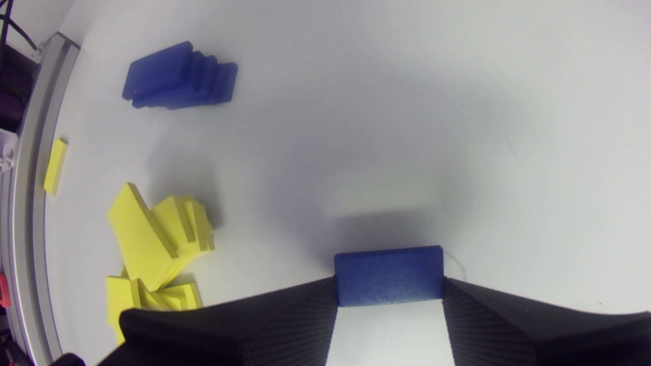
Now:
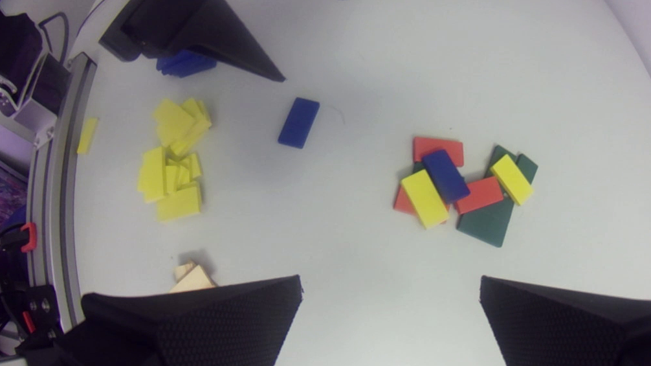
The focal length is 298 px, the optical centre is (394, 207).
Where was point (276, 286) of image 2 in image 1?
on the gripper
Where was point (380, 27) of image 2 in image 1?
[542, 87]
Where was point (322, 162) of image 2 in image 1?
[415, 353]
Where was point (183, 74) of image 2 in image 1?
[172, 105]
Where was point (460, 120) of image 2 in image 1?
[613, 287]
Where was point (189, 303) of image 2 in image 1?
on the gripper
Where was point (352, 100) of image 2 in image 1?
[485, 243]
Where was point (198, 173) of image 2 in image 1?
hidden
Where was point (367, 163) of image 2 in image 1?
hidden
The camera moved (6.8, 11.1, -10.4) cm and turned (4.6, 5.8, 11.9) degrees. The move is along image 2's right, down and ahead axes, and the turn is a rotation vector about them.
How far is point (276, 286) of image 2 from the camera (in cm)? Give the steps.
Same point in image 1: it moves with the camera, so can't triangulate
Depth ≈ 8.7 cm
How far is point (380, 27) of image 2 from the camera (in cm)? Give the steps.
Same point in image 1: (542, 87)
Lens distortion: too large to triangulate
Depth ≈ 25.9 cm
